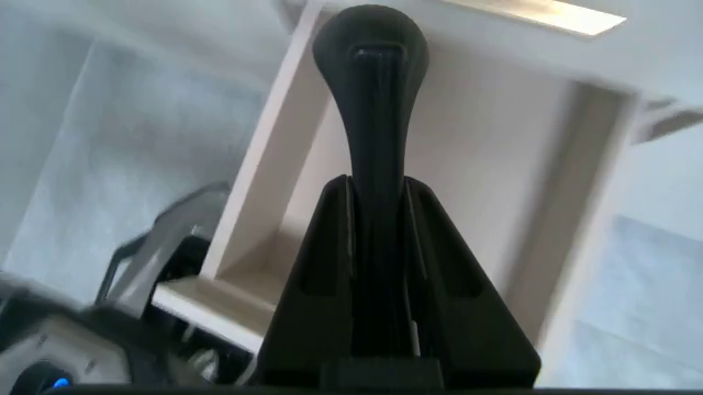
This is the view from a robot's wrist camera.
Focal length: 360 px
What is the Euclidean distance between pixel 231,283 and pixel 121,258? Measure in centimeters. Approximately 48.0 cm
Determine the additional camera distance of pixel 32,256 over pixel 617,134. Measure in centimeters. Approximately 70.1 cm
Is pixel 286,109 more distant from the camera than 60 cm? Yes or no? No
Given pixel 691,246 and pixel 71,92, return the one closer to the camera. Pixel 691,246
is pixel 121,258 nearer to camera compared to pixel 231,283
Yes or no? No
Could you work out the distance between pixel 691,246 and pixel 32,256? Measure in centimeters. Approximately 162.5 cm
